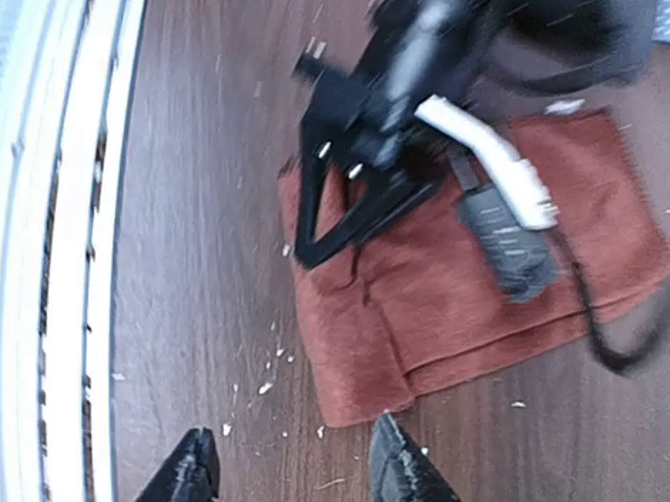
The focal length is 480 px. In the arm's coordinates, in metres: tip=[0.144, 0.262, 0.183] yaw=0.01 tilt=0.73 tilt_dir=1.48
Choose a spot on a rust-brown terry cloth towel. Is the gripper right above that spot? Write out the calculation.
Rust-brown terry cloth towel: pixel (405, 317)
Spot straight below the gripper: (269, 386)
Gap right in the picture ≈ 0.074 m
Gap up in the picture ≈ 0.036 m
Picture right, in the arm's axes = (cos(yaw), sin(yaw)) = (cos(0.01), sin(0.01)) = (1.000, 0.010)
Picture up, in the arm's axes = (-sin(yaw), cos(yaw)) = (-0.010, 1.000)
Move = gap right · picture right + gap up · picture up = 0.074 · (1.000, 0.010) + 0.036 · (-0.010, 1.000) = (0.074, 0.037) m
Target = tip + move = (0.144, 0.262) + (0.074, 0.037) = (0.218, 0.299) m
Length of the move = √(0.074² + 0.037²) = 0.083 m
Lined up (within 0.02 m)? 0.083 ≥ 0.02, so no
